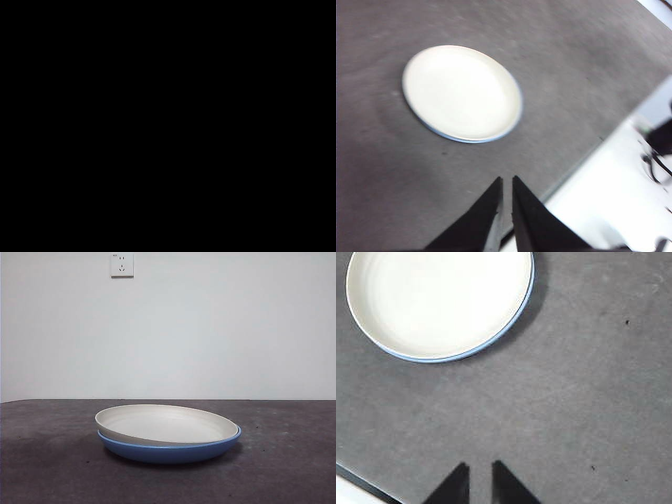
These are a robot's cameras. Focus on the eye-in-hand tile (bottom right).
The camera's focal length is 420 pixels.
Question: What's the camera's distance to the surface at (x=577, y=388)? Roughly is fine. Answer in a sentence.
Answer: The estimated depth of the surface at (x=577, y=388) from the camera is 41 centimeters.

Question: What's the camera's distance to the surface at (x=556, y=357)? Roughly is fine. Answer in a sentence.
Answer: The estimated depth of the surface at (x=556, y=357) from the camera is 42 centimeters.

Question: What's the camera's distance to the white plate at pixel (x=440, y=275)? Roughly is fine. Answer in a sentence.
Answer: The estimated depth of the white plate at pixel (x=440, y=275) from the camera is 47 centimeters.

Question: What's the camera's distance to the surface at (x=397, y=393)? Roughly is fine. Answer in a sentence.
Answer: The estimated depth of the surface at (x=397, y=393) from the camera is 44 centimeters.

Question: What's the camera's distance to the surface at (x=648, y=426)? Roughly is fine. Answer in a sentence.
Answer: The estimated depth of the surface at (x=648, y=426) from the camera is 39 centimeters.

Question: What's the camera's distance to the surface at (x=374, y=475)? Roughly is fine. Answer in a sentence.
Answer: The estimated depth of the surface at (x=374, y=475) from the camera is 41 centimeters.

